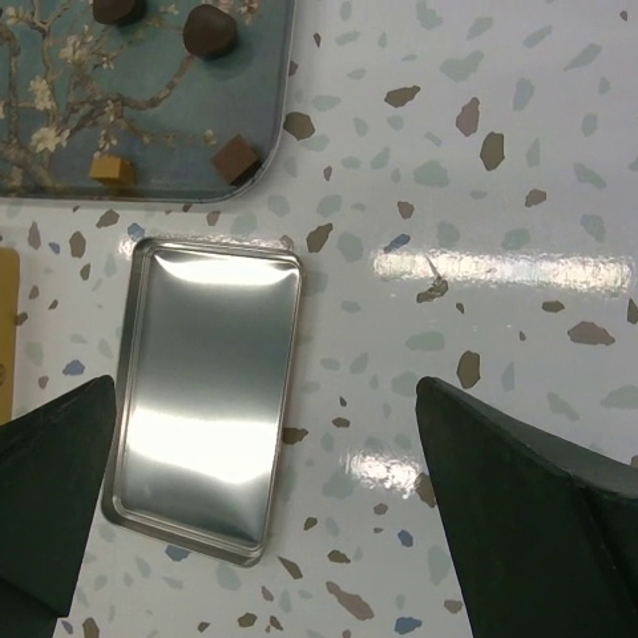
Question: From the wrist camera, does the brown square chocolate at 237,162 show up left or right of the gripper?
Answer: left

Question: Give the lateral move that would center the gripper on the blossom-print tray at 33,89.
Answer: left: 17.2 centimetres

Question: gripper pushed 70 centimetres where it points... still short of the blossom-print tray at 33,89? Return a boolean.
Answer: false

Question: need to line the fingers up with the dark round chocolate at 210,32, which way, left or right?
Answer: left

